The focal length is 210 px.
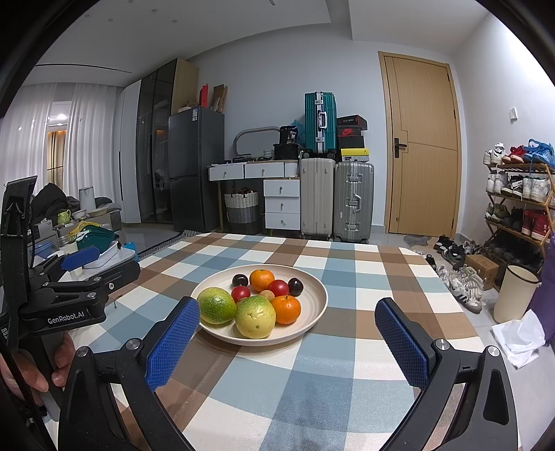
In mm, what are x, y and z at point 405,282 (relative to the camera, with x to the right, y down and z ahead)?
(227, 81, 361)

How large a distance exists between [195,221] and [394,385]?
2.38 m

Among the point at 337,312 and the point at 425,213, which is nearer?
the point at 337,312

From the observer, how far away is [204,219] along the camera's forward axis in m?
2.17

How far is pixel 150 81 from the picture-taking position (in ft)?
6.15

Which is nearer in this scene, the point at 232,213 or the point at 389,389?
the point at 389,389

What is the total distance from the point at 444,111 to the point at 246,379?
2.78 m

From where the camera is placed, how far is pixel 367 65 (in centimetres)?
165.0

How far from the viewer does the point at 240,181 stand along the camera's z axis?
2.29 m

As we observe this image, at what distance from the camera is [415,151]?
184.3cm

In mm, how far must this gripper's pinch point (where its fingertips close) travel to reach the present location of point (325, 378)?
121

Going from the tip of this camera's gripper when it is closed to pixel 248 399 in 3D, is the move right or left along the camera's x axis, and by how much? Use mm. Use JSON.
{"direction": "left", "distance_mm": 38}

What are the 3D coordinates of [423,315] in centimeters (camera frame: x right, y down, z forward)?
(20.4, 11.3, 26.0)

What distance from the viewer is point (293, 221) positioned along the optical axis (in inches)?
77.53

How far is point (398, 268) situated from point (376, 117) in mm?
2095

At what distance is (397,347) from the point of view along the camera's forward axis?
77 millimetres

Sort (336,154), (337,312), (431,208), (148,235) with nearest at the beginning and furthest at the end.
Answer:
(337,312), (336,154), (431,208), (148,235)

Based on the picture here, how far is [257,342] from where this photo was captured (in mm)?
204

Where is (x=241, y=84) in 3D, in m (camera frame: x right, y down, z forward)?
(-0.579, -1.924, 2.073)

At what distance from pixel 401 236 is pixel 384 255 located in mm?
1890

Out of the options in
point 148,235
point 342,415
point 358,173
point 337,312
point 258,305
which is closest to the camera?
point 342,415

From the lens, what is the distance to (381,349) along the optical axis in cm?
21.2

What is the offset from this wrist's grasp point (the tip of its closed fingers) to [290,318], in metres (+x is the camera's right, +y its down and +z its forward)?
(0.002, 0.061, 0.124)

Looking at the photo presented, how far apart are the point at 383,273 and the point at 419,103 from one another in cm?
236.0

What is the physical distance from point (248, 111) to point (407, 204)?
2111 mm

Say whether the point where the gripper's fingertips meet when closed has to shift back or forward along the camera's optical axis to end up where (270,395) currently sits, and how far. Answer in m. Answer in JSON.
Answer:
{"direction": "forward", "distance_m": 0.033}

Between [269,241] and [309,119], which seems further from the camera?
[309,119]
